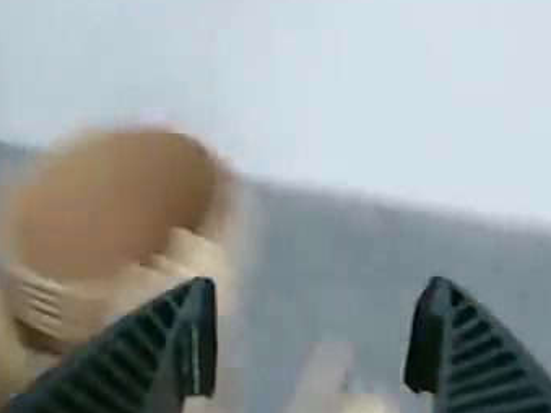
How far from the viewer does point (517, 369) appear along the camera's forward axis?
3.91 inches

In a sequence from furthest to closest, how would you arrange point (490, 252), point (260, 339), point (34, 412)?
point (490, 252)
point (260, 339)
point (34, 412)

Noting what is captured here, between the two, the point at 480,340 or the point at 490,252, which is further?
the point at 490,252

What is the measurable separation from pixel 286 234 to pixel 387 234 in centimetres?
6.4

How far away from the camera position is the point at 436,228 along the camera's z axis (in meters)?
0.478

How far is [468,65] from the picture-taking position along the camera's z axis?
43.3cm

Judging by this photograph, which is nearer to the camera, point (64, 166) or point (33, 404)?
point (33, 404)

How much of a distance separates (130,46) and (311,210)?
0.527ft

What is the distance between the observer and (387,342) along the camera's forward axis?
1.327ft

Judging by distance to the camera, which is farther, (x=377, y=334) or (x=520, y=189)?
(x=520, y=189)

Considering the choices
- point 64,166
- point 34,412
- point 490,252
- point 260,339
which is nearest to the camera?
point 34,412

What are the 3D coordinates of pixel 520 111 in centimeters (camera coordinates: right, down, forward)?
(14.9, -5.8, 44.5)

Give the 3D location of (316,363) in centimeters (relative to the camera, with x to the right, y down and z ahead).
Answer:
(2.1, 8.2, 39.2)

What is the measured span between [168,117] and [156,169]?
0.256 meters

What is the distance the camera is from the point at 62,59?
493 mm

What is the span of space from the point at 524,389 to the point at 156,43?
0.410 m

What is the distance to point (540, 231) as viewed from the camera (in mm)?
480

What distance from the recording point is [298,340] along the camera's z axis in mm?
403

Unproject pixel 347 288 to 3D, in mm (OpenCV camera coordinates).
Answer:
(42, 48, 433)

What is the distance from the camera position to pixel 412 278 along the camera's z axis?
441 mm

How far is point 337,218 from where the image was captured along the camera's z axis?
48.1cm

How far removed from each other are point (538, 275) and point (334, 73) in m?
0.174

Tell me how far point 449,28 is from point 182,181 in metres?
0.233
